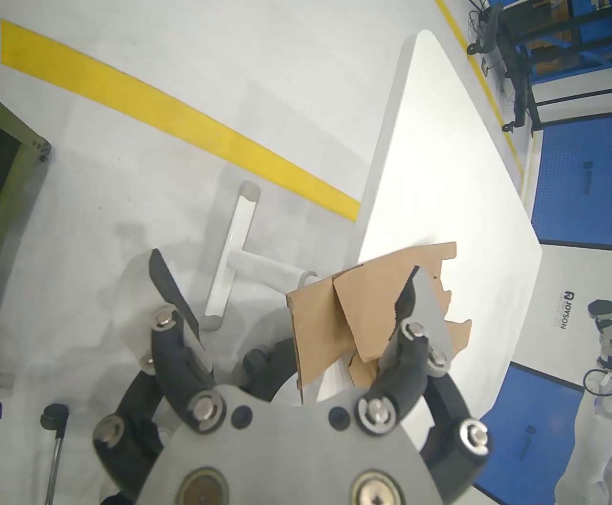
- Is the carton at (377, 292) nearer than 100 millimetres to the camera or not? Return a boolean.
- false
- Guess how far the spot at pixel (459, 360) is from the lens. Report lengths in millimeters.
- approx. 411 millimetres
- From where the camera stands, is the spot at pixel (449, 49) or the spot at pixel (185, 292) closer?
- the spot at pixel (185, 292)
